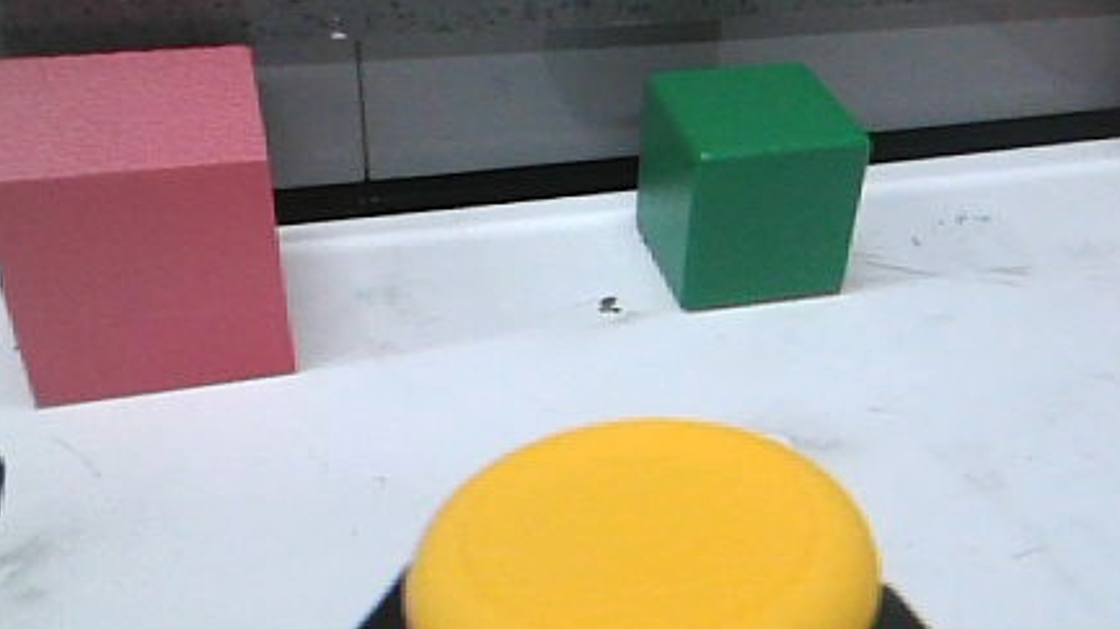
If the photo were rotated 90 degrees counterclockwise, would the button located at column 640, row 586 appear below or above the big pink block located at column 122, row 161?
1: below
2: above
2: above

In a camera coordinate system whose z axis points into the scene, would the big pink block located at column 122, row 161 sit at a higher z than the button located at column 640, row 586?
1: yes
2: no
1: yes

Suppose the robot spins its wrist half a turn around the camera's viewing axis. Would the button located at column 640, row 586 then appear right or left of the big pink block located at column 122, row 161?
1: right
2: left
2: left

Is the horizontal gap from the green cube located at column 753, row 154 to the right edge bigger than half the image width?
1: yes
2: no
2: no

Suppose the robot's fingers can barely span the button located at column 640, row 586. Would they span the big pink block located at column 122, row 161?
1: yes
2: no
2: no

